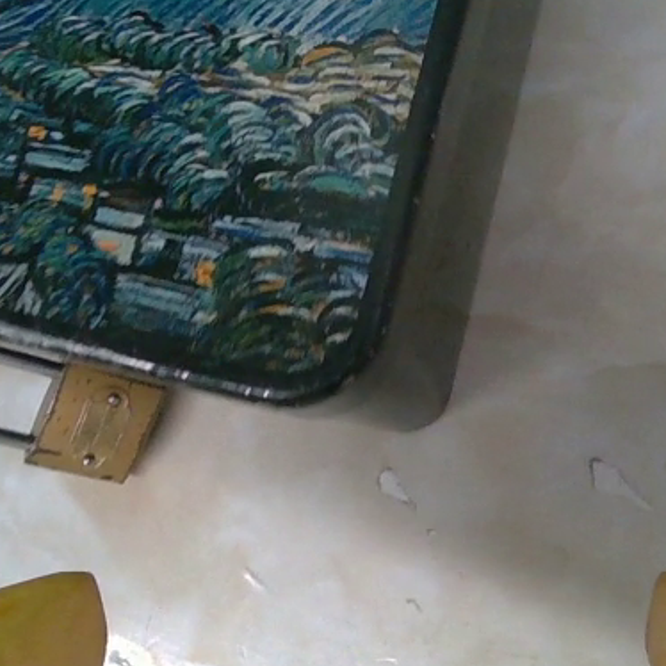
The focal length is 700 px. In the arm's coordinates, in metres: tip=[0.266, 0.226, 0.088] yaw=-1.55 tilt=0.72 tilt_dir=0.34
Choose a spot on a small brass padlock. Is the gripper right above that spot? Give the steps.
Small brass padlock: pixel (97, 421)
Where the gripper would land: (460, 562)
Error right in the picture: about -0.086 m
Error up in the picture: about 0.034 m
Picture right, in the arm's axes = (cos(yaw), sin(yaw)) = (cos(-1.55), sin(-1.55)) = (0.021, -1.000)
Picture up, in the arm's axes = (-sin(yaw), cos(yaw)) = (1.000, 0.021)
Move = error right * picture right + error up * picture up = -0.086 * (0.021, -1.000) + 0.034 * (1.000, 0.021) = (0.032, 0.087) m
Target = tip + move = (0.266, 0.226) + (0.032, 0.087) = (0.298, 0.313) m
Distance to move = sqrt(0.032^2 + 0.087^2) = 0.093 m
Lined up (within 0.02 m)? 0.093 >= 0.02, so no
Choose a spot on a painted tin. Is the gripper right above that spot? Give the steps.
Painted tin: pixel (159, 141)
Where the gripper would land: (460, 562)
Error right in the picture: about -0.032 m
Error up in the picture: about 0.068 m
Picture right, in the arm's axes = (cos(yaw), sin(yaw)) = (cos(-1.55), sin(-1.55)) = (0.021, -1.000)
Picture up, in the arm's axes = (-sin(yaw), cos(yaw)) = (1.000, 0.021)
Move = error right * picture right + error up * picture up = -0.032 * (0.021, -1.000) + 0.068 * (1.000, 0.021) = (0.067, 0.033) m
Target = tip + move = (0.266, 0.226) + (0.067, 0.033) = (0.333, 0.259) m
Distance to move = sqrt(0.067^2 + 0.033^2) = 0.075 m
Lined up (within 0.02 m)? 0.075 >= 0.02, so no
